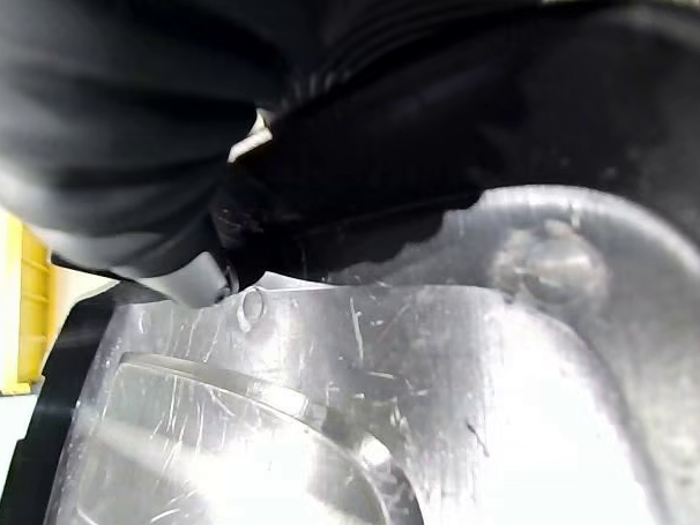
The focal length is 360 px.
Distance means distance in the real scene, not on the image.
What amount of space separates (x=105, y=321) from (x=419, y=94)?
0.207m

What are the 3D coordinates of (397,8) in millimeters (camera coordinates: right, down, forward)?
(9, -50, 74)

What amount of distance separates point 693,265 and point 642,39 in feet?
0.177

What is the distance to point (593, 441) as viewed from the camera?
91mm

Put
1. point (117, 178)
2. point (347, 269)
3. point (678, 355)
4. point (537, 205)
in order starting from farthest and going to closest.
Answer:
point (347, 269) > point (537, 205) > point (678, 355) > point (117, 178)

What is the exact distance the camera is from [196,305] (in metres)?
0.121

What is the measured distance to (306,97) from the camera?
8.4 centimetres

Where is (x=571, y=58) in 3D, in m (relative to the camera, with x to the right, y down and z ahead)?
(0.063, -0.058, 0.109)

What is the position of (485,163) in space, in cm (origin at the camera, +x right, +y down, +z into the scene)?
(4.0, -2.9, 11.1)

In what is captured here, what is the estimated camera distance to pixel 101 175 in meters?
0.064

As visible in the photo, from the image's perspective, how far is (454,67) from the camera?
0.120 m

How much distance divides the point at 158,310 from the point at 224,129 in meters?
0.148

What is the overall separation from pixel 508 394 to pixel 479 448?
0.018 m

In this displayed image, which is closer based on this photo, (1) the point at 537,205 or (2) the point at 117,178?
(2) the point at 117,178

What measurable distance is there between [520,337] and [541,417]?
21mm

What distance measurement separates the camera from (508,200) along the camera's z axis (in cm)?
11.8

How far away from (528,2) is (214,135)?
92 millimetres

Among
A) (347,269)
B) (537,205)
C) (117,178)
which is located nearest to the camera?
(117,178)

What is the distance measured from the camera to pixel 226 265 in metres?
0.121

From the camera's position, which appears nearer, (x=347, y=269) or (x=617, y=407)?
(x=617, y=407)

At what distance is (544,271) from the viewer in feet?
0.350

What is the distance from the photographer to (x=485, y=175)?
11.4 cm

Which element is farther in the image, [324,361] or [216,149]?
[324,361]
